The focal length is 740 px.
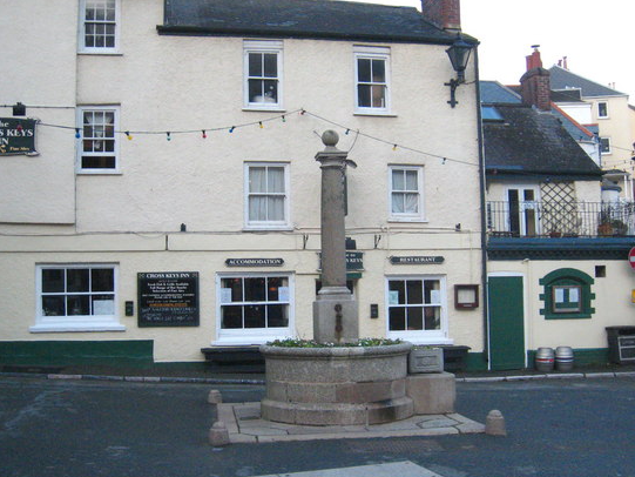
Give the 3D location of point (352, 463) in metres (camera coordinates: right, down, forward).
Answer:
(0.41, 2.65, 8.76)

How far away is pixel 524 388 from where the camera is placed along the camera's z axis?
54.5 feet

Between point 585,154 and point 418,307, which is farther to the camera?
point 585,154

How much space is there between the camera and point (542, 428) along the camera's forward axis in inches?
447

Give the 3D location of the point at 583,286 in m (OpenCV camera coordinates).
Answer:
(7.19, 1.28, 20.22)

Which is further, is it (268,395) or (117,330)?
(117,330)

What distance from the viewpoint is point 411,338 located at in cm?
1880

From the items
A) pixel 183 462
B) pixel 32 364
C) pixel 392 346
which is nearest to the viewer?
pixel 183 462

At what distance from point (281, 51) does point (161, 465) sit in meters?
12.5

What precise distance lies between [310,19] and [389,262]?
6.86 meters

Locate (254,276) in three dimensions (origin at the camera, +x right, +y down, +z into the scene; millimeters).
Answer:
(-1553, 933, 18100)

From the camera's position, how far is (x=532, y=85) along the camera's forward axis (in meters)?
26.9

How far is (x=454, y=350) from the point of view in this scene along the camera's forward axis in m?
18.8

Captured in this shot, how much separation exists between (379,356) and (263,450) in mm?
2330

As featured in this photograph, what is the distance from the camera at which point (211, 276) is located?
1779cm

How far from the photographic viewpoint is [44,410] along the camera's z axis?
464 inches

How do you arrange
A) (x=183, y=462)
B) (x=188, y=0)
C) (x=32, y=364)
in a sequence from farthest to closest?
(x=188, y=0) > (x=32, y=364) > (x=183, y=462)

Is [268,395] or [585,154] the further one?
[585,154]

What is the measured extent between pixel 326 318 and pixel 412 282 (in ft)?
25.1

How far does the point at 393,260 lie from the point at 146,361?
257 inches

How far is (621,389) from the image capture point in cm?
1629

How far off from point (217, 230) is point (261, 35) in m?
5.03

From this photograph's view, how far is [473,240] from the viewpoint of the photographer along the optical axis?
1938 centimetres
